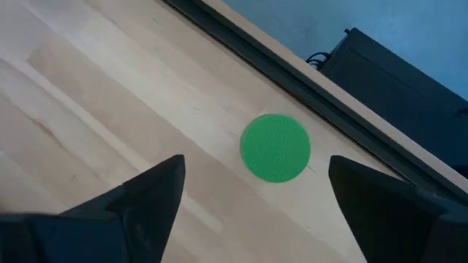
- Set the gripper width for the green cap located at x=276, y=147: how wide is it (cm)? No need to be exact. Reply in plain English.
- The physical width of the green cap located at x=276, y=147 comes out to 4 centimetres.
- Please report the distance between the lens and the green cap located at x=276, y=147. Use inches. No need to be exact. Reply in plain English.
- The green cap located at x=276, y=147 lies at roughly 6 inches from the camera.
